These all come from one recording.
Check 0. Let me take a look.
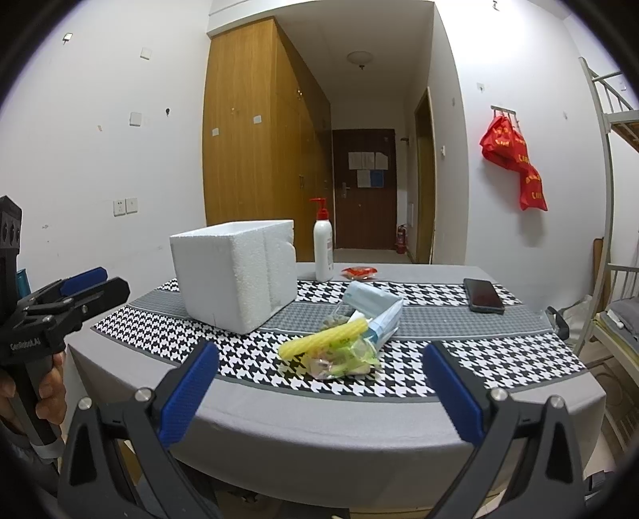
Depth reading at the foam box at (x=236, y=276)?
The foam box at (x=236, y=276) has a depth from the camera of 13.3 inches.

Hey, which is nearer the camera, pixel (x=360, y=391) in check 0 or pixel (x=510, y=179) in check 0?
Of pixel (x=360, y=391) in check 0 and pixel (x=510, y=179) in check 0, the shallower in depth is pixel (x=360, y=391) in check 0.

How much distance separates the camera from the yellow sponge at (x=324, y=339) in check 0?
The yellow sponge at (x=324, y=339) in check 0 has a depth from the camera of 10.9 inches.

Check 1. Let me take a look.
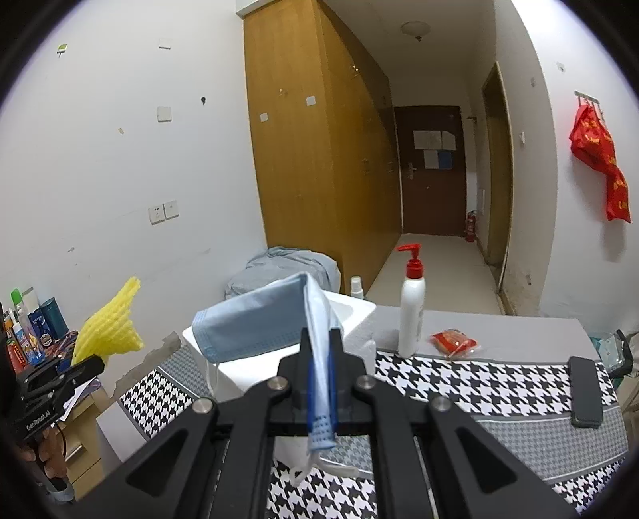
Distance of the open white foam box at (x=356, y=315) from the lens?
The range from the camera to the open white foam box at (x=356, y=315) is 10.7 inches.

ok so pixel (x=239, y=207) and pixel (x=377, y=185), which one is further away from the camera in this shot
Between pixel (x=239, y=207) and pixel (x=377, y=185), the more distant from the lens is pixel (x=377, y=185).

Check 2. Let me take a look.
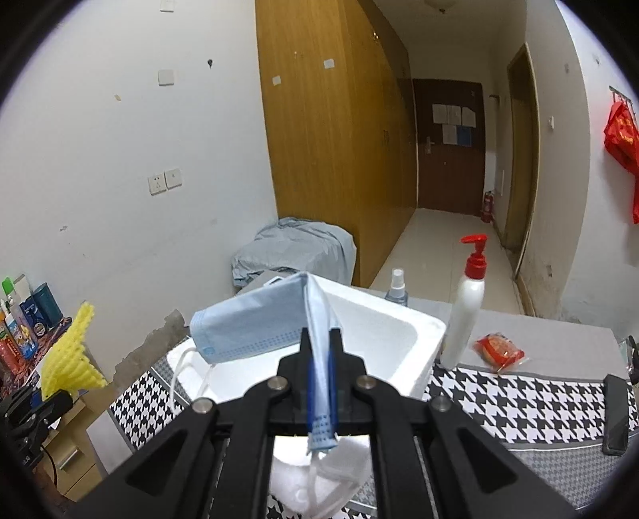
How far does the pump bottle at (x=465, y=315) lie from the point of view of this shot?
Seen from the camera, the pump bottle at (x=465, y=315) lies at a depth of 10.3 inches.

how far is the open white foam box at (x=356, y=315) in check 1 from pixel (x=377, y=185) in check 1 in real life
The distance from pixel (x=377, y=185) in check 1 to the open white foam box at (x=356, y=315) in check 1 is 88.7 inches.

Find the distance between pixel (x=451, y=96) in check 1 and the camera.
The range from the camera to pixel (x=451, y=96) in check 1 is 99.6 inches.

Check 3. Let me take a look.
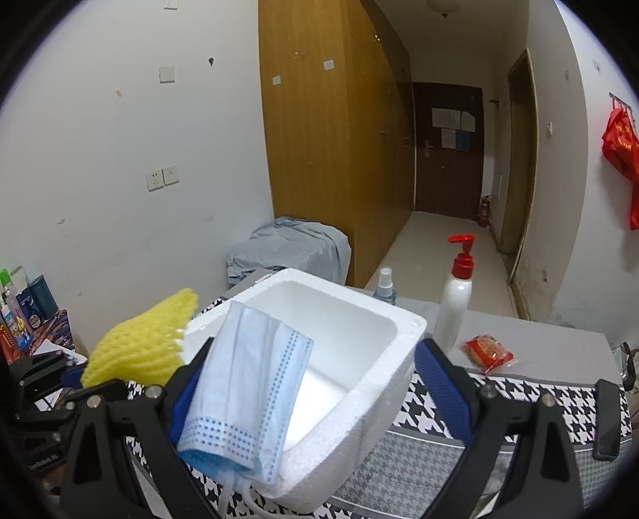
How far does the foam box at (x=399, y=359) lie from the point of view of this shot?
The scene depth at the foam box at (x=399, y=359) is 6.2 inches.

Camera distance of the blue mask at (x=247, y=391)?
The blue mask at (x=247, y=391) is at a depth of 3.2 inches.

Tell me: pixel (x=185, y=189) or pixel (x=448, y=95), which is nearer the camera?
Of pixel (x=185, y=189) and pixel (x=448, y=95), the shallower in depth is pixel (x=185, y=189).

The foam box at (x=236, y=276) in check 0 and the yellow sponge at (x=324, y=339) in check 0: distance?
The actual distance between the foam box at (x=236, y=276) in check 0 and the yellow sponge at (x=324, y=339) in check 0 is close to 6.2 inches.

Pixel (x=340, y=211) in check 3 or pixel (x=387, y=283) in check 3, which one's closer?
Looking at pixel (x=387, y=283) in check 3 and pixel (x=340, y=211) in check 3, what sits nearer the lens is pixel (x=387, y=283) in check 3.

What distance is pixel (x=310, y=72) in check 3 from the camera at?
The range from the camera to pixel (x=310, y=72) in check 3 is 41.4 inches.

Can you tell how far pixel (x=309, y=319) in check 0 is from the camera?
From where the picture was taken, pixel (x=309, y=319) in check 0 is about 16.6 inches away.

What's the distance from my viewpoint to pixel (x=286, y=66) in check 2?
In camera coordinates, pixel (x=286, y=66) in check 2 has a depth of 42.3 inches.

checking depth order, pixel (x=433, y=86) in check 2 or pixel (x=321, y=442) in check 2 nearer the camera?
Out of pixel (x=433, y=86) in check 2 and pixel (x=321, y=442) in check 2, closest to the camera is pixel (x=321, y=442) in check 2.

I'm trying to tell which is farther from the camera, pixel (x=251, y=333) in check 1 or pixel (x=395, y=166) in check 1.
Seen from the camera, of pixel (x=251, y=333) in check 1 and pixel (x=395, y=166) in check 1 the further one is pixel (x=395, y=166) in check 1.

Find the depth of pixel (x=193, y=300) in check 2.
Pixel (x=193, y=300) in check 2 lies at roughly 45.9 inches from the camera.

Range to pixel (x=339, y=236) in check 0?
Pixel (x=339, y=236) in check 0 lies at roughly 164.1 inches from the camera.

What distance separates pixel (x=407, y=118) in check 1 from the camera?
Pixel (x=407, y=118) in check 1 has a depth from the camera of 118.7 inches.

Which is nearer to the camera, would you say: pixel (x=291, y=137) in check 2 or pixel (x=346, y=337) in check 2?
Between pixel (x=291, y=137) in check 2 and pixel (x=346, y=337) in check 2, the one that comes first in depth is pixel (x=346, y=337) in check 2.

